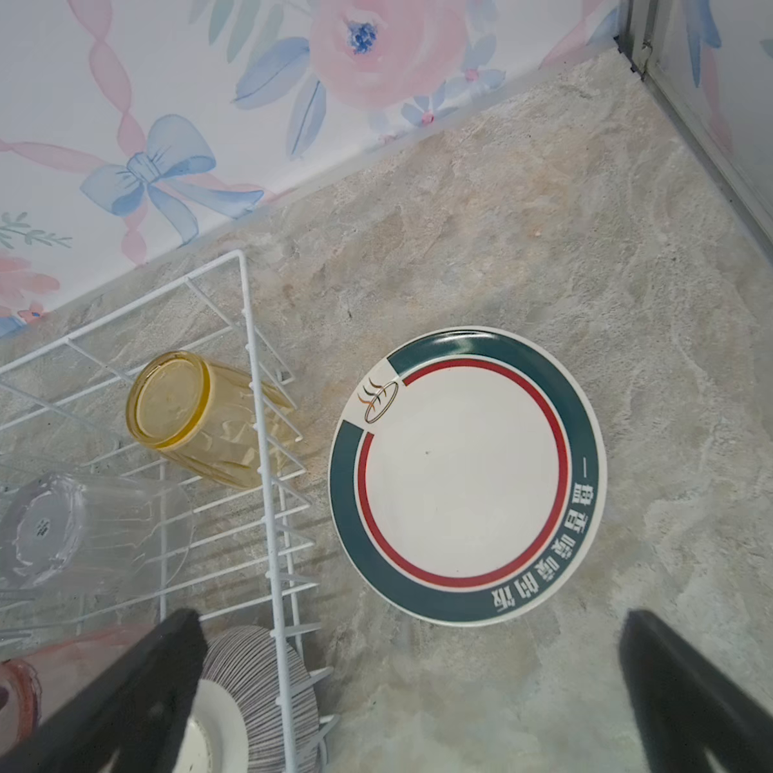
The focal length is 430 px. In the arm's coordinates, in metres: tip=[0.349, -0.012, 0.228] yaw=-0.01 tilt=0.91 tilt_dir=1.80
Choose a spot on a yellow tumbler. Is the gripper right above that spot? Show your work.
Yellow tumbler: at (200, 419)
Where the gripper would land: (498, 604)
Error right in the image ≈ -0.167 m
Error up in the image ≈ 0.100 m
Image right, in the arm's axes = (cos(yaw), sin(yaw)) = (cos(-0.01), sin(-0.01)) = (1.000, -0.010)
Image up, in the arm's axes = (-sin(yaw), cos(yaw)) = (0.010, 1.000)
Move = error right · image right + error up · image up = -0.167 · (1.000, -0.010) + 0.100 · (0.010, 1.000) = (-0.166, 0.102) m
Goal = tip + move = (0.349, -0.012) + (-0.166, 0.102) = (0.183, 0.090) m
Distance to move = √((-0.166)² + 0.102²) = 0.195 m
Lined up (within 0.02 m)? 0.195 ≥ 0.02, so no
